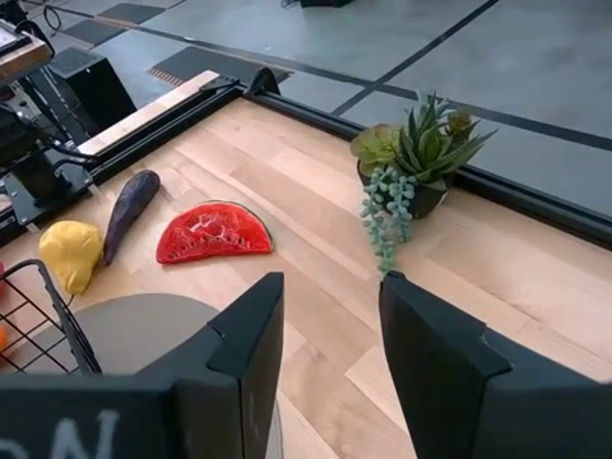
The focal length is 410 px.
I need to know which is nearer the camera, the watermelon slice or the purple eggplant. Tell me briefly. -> That would be the watermelon slice.
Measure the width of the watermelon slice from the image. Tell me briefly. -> 68 millimetres, roughly.
